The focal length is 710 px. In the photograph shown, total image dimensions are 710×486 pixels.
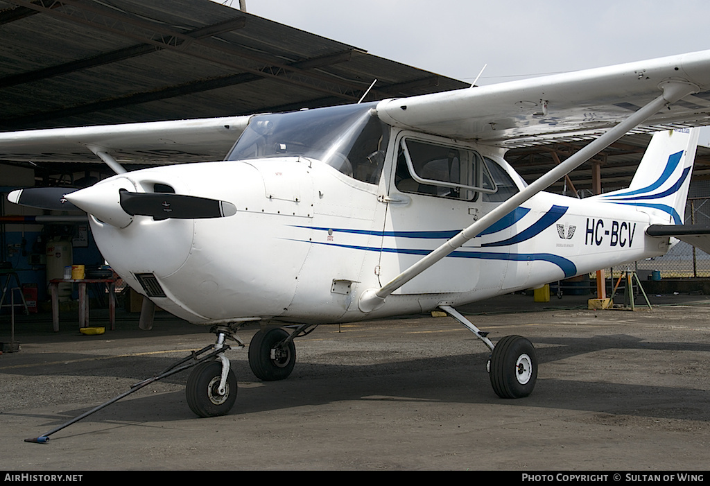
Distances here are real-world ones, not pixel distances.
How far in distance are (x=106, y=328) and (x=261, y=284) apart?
1073 cm

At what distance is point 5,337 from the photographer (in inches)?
522

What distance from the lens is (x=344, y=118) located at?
254 inches

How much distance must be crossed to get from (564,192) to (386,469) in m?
16.5

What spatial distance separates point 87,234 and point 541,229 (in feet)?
63.8

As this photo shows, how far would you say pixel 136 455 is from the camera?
4.33 metres

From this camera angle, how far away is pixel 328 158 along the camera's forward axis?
20.1 feet

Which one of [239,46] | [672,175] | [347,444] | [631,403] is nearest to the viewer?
[347,444]

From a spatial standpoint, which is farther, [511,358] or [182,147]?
[182,147]

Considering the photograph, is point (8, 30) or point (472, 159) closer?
point (472, 159)

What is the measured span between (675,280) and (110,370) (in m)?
21.8

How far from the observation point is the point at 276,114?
22.5 ft

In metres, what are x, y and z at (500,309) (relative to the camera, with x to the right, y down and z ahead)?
(4.04, 1.85, 19.86)

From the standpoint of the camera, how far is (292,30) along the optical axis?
13.0 metres

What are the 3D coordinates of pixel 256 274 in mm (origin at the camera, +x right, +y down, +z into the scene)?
(-743, 235, 5375)

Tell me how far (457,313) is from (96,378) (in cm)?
413

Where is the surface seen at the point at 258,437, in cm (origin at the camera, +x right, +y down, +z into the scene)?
(-66, 132, 486)

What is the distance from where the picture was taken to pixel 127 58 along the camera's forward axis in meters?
14.0

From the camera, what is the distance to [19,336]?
13469 millimetres

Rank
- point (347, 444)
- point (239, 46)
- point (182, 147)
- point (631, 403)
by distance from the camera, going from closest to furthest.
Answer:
point (347, 444), point (631, 403), point (182, 147), point (239, 46)

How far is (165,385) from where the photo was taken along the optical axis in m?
7.70

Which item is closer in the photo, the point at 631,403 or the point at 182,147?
the point at 631,403

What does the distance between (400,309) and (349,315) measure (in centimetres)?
67
